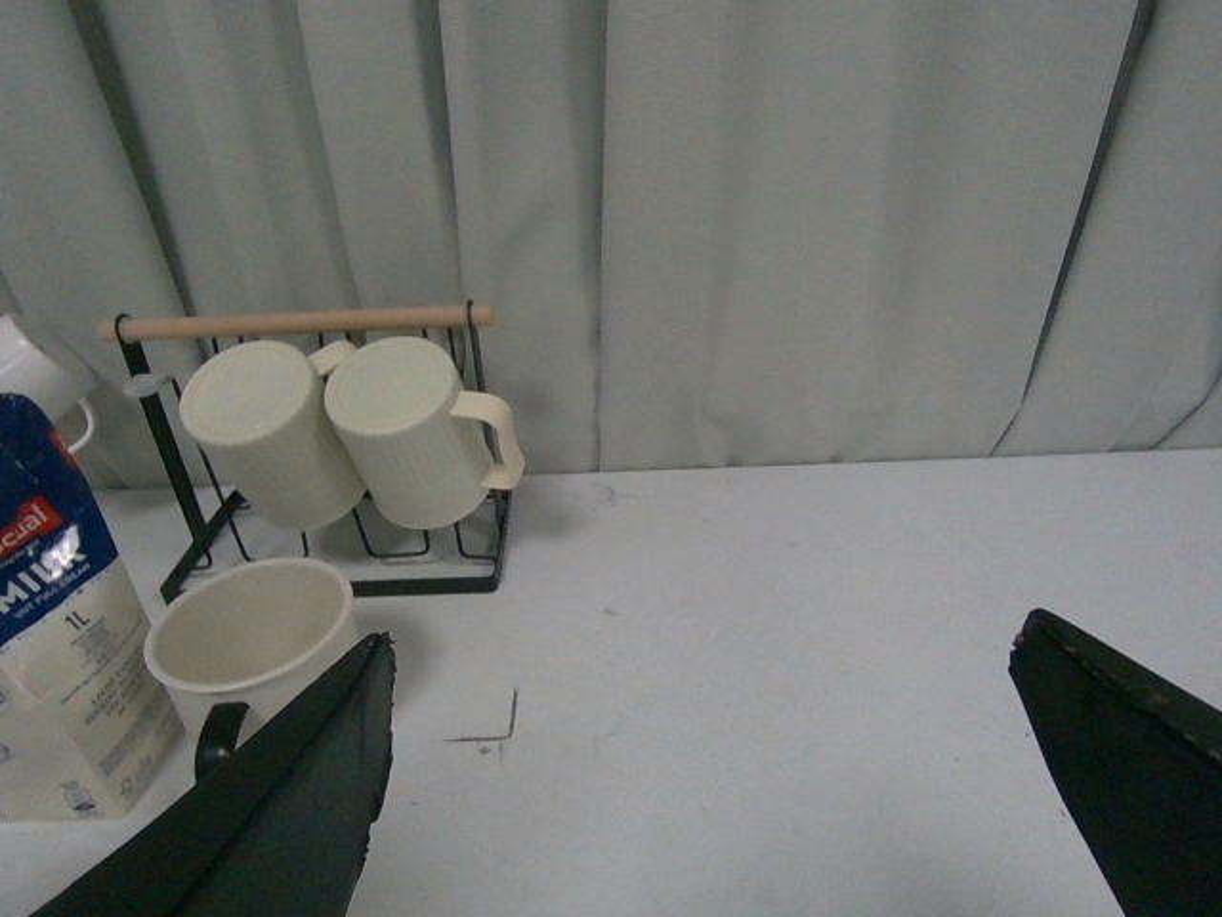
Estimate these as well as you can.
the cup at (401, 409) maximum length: 118mm
